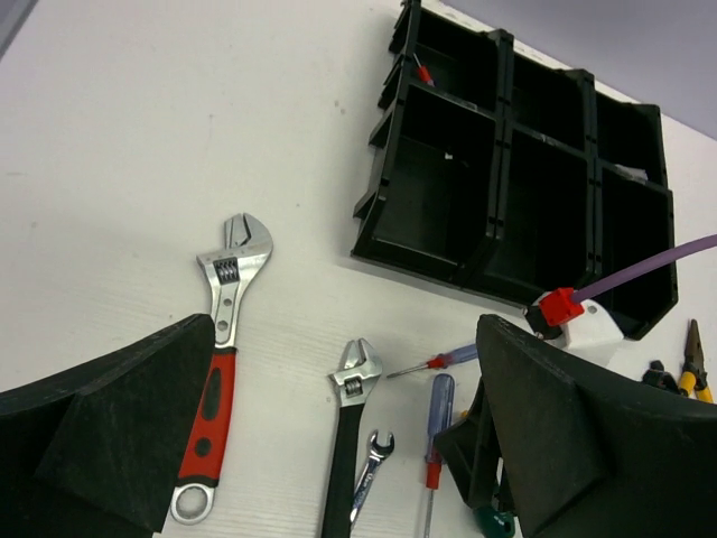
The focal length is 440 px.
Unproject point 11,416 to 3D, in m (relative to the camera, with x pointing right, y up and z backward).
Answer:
(-0.052, -0.021, -0.064)

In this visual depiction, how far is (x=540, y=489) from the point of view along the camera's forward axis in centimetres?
9.8

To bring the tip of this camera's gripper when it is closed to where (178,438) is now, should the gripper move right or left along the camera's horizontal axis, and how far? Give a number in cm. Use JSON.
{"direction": "left", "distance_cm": 4.5}

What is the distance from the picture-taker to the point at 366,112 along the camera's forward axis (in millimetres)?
498

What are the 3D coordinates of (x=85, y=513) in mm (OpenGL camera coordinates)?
(-52, -45, -81)

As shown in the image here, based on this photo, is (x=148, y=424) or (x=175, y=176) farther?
(x=175, y=176)

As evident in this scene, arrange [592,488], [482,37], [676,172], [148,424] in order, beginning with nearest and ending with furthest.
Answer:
[592,488] → [148,424] → [482,37] → [676,172]

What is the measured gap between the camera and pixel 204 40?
0.451m

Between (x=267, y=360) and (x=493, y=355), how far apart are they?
283mm

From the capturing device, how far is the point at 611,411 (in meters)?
0.070

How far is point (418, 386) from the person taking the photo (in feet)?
1.389

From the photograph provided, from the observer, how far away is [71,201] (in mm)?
363

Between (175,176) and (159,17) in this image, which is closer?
(175,176)

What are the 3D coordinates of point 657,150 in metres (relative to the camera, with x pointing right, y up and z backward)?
(0.371, 0.156, -0.542)

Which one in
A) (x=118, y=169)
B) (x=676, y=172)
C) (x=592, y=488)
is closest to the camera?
(x=592, y=488)

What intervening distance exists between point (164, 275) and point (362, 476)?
244 mm

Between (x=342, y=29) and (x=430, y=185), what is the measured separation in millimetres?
220

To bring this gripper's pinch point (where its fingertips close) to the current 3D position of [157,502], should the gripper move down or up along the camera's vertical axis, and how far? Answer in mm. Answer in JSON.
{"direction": "down", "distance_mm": 40}

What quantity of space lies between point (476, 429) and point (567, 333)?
105 millimetres

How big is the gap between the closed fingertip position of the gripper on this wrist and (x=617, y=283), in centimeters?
17.9

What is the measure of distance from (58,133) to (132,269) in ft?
0.452

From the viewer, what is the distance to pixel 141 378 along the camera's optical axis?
101 millimetres

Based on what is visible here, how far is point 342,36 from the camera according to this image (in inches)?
20.38

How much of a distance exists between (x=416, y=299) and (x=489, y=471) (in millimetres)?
185

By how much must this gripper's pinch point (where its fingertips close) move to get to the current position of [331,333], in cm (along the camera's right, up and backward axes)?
(-2.3, -3.8, -25.9)

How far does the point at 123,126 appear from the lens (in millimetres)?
396

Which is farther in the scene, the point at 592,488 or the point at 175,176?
the point at 175,176
